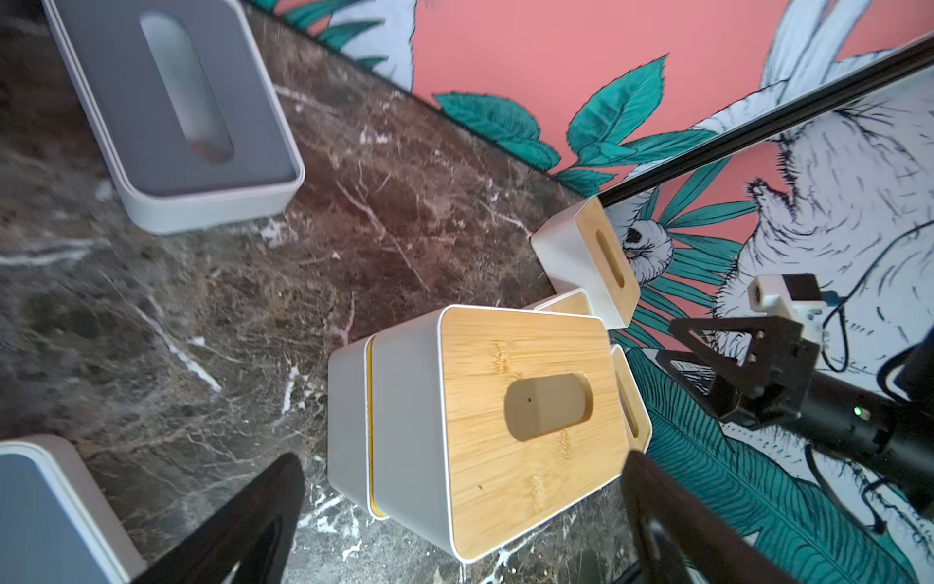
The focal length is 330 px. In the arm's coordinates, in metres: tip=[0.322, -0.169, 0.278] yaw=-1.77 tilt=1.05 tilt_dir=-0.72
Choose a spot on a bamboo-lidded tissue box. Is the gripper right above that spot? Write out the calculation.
Bamboo-lidded tissue box: at (501, 434)
Where the gripper would land: (259, 439)
Offset right in the picture ≈ 0.094 m
Offset up in the picture ≈ 0.006 m
Picture right, in the arm's axes = (cos(yaw), sin(yaw)) = (cos(-1.77), sin(-1.77)) = (-0.198, -0.980)
Picture up, in the arm's axes = (-sin(yaw), cos(yaw)) = (0.980, -0.198)
Move = offset right × picture right + offset up × picture up = 0.094 × (-0.198, -0.980) + 0.006 × (0.980, -0.198) = (-0.013, -0.093) m
Goal = tip + move = (0.322, -0.169) + (-0.013, -0.093) = (0.309, -0.262) m
Distance to move = √((-0.013)² + (-0.093)²) = 0.094 m
Lined up (within 0.02 m)? 0.094 ≥ 0.02, so no
